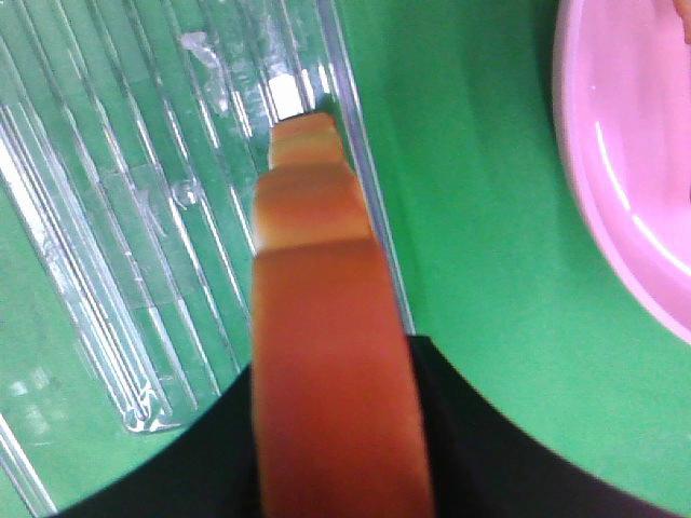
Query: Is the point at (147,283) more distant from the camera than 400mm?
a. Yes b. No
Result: b. No
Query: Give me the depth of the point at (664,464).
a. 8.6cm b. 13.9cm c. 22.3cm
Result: c. 22.3cm
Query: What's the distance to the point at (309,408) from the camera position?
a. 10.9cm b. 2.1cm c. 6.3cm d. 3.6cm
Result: c. 6.3cm
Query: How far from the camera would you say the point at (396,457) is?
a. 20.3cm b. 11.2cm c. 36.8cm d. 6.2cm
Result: d. 6.2cm
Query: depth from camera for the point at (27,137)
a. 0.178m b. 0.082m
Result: a. 0.178m
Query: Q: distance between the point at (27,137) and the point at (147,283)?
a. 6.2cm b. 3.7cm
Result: a. 6.2cm
